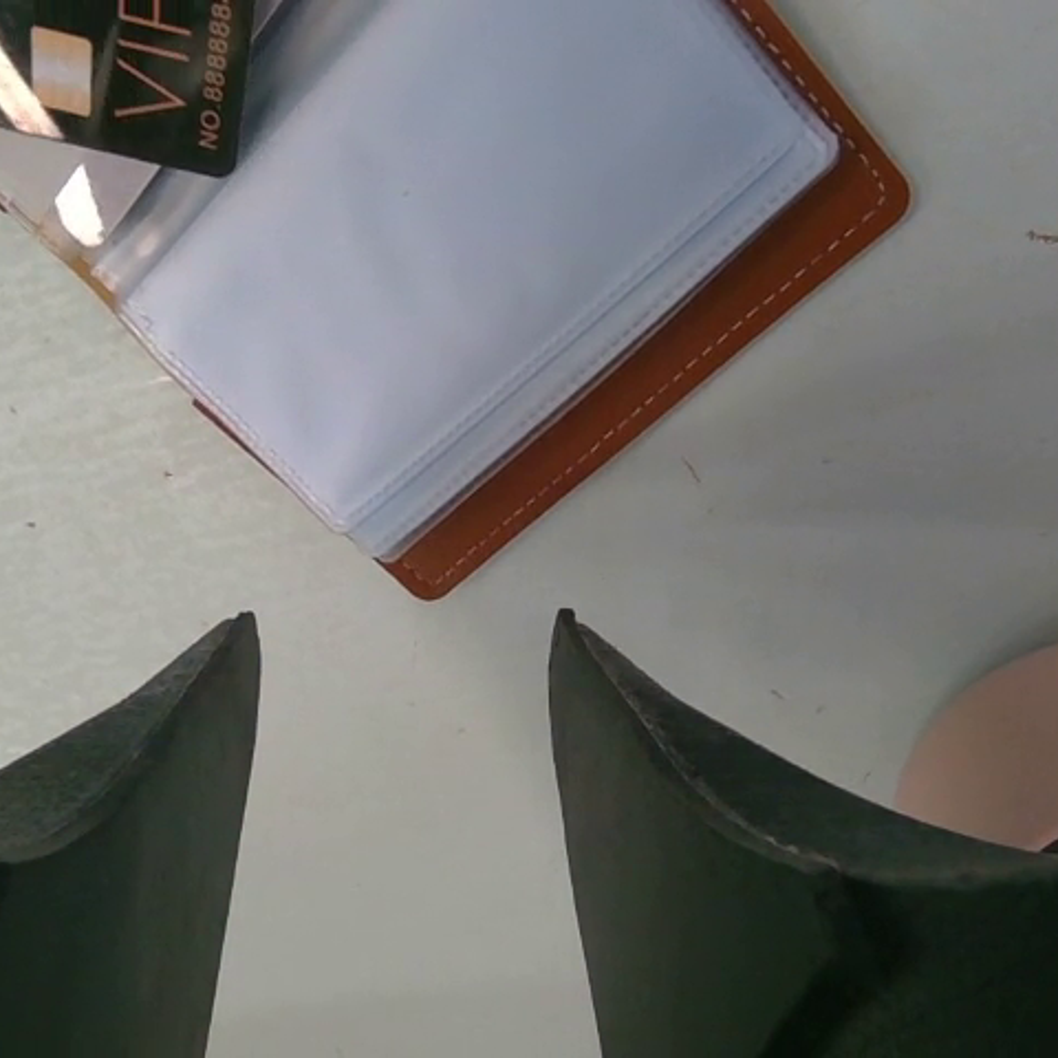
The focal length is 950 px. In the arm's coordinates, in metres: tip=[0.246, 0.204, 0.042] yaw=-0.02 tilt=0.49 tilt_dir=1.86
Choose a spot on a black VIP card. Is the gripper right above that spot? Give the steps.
Black VIP card: pixel (109, 76)
Going straight down, the gripper lands at: (428, 554)
Offset right in the picture ≈ -0.046 m
Offset up in the picture ≈ 0.079 m
Picture right, in the arm's axes = (cos(yaw), sin(yaw)) = (cos(-0.02), sin(-0.02)) = (1.000, -0.020)
Picture up, in the arm's axes = (-sin(yaw), cos(yaw)) = (0.020, 1.000)
Move = offset right × picture right + offset up × picture up = -0.046 × (1.000, -0.020) + 0.079 × (0.020, 1.000) = (-0.044, 0.080) m
Goal = tip + move = (0.246, 0.204) + (-0.044, 0.080) = (0.202, 0.284) m
Length of the move = √((-0.044)² + 0.080²) = 0.091 m
Lined up (within 0.02 m)? 0.091 ≥ 0.02, so no
